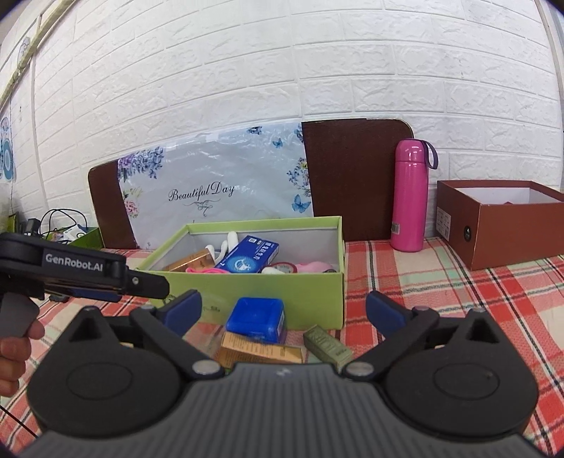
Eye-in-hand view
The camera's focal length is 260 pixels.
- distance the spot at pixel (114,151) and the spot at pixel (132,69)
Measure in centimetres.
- 23.1 cm
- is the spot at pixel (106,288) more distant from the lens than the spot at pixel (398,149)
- no
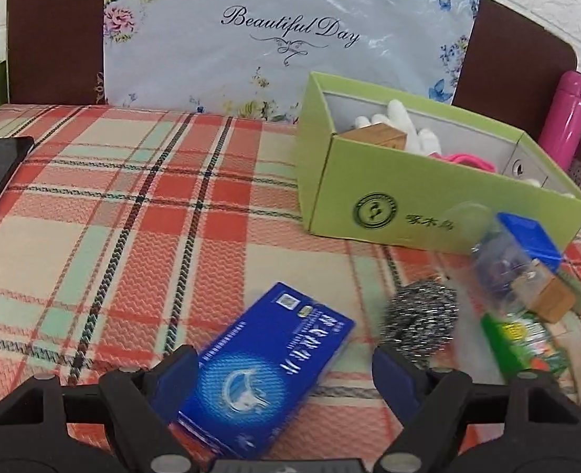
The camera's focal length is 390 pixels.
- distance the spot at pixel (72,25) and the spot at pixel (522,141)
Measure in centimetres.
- 60.2 cm
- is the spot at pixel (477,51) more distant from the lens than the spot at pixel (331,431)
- yes
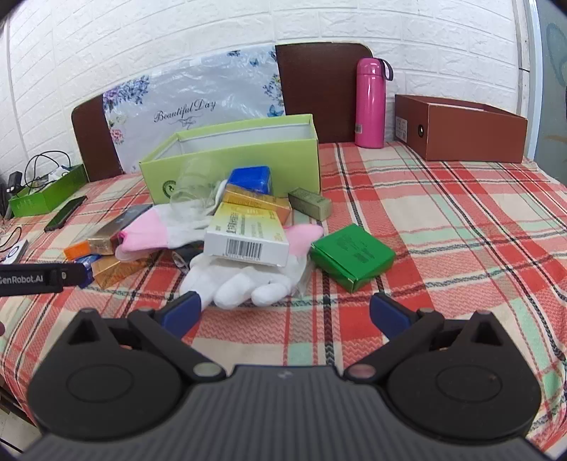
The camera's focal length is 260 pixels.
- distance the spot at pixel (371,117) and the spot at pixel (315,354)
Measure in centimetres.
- 47.1 cm
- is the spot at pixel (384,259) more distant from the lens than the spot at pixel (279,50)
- no
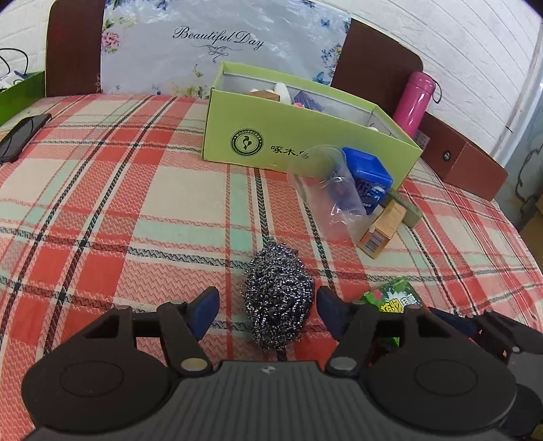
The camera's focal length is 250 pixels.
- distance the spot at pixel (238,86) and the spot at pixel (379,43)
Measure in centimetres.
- 32.8 cm
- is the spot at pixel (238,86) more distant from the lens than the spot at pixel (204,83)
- no
